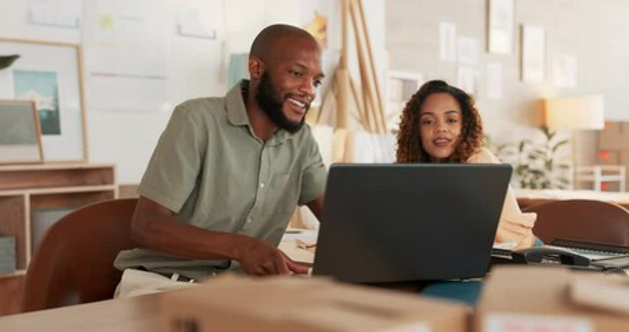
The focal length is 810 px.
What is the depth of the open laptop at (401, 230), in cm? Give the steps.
Edges: (320, 222), (498, 222)
Physical size across the view ≈ 29.0 cm
Size in the image = 498 - 320 = 178 px
Distance from the camera = focal length · physical size / size in the image = 810 · 29.0 / 178 = 132.0 cm
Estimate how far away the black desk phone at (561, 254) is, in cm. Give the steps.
Edges: (511, 255), (589, 258)
Physical size across the view ≈ 15.8 cm
Size in the image = √((589 - 511)² + (258 - 255)²) = 78 px
Distance from the camera = focal length · physical size / size in the image = 810 · 15.8 / 78 = 164.1 cm
